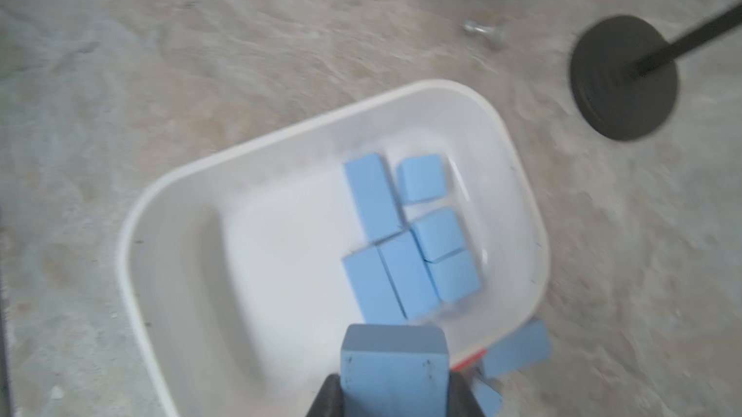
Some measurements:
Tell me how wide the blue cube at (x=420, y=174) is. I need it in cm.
Somewhere near 3.6 centimeters.
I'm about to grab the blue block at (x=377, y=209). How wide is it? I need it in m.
I'd say 0.029 meters.
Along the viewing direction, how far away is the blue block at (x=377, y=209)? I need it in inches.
Close to 9.8 inches.
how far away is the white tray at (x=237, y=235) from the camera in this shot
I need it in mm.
It's about 252 millimeters away.
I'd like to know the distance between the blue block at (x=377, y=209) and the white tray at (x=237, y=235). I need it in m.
They're about 0.109 meters apart.
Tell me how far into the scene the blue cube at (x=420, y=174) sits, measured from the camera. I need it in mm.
249 millimeters or so.
